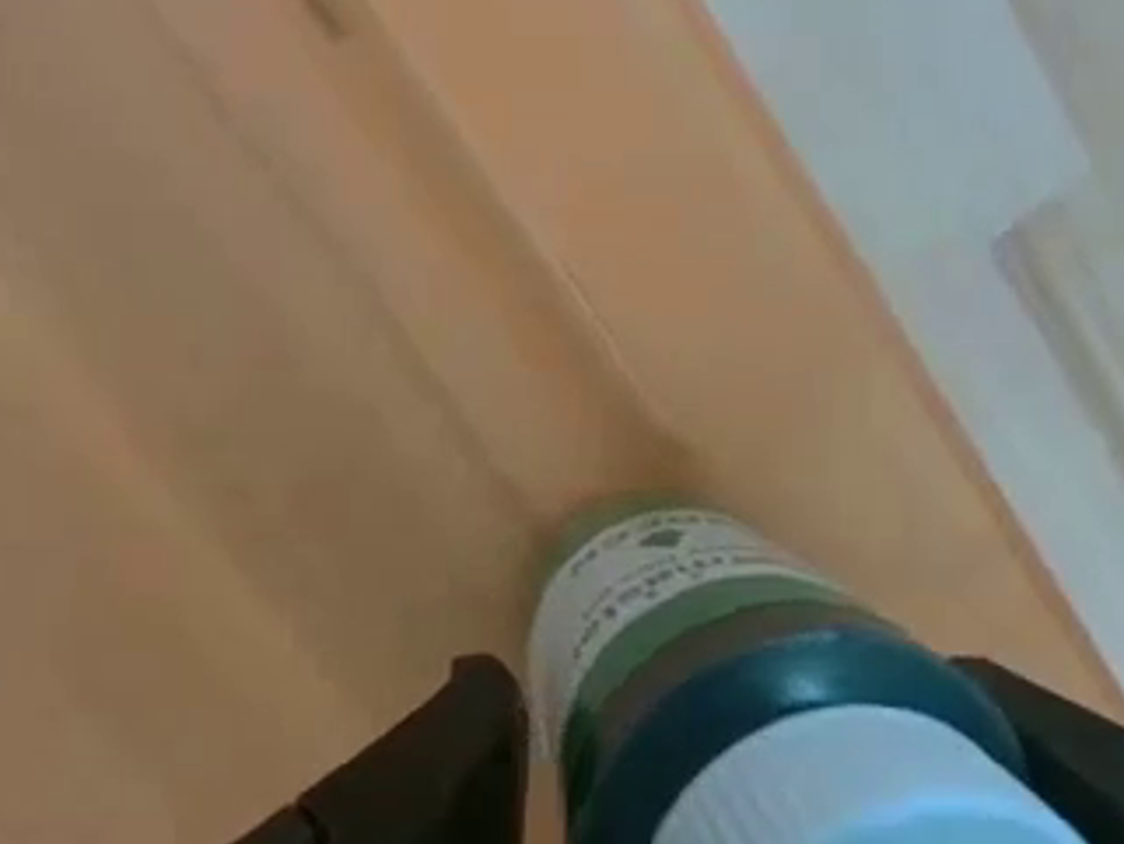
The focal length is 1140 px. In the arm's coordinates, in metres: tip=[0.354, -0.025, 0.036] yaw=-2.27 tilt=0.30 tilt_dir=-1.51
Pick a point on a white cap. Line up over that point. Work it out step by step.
White cap: pixel (852, 824)
Spot straight below the gripper: (624, 582)
Error right in the image ≈ -0.008 m (measured in the arm's xy plane; from this camera angle, the point appears right of the landing spot)
Error up in the image ≈ 0.008 m (measured in the arm's xy plane; from this camera angle, the point appears below the landing spot)
Image right, in the arm's axes = (cos(yaw), sin(yaw)) = (cos(-2.27), sin(-2.27)) = (-0.644, -0.765)
Image up, in the arm's axes = (-sin(yaw), cos(yaw)) = (0.765, -0.644)
Move = error right × image right + error up × image up = -0.008 × (-0.644, -0.765) + 0.008 × (0.765, -0.644) = (0.011, 0.001) m
New position = tip + move = (0.354, -0.025) + (0.011, 0.001) = (0.365, -0.024) m
Distance to move = √(0.011² + 0.001²) = 0.011 m
Lined up before the move (within 0.02 m)? 0.011 < 0.02, so yes
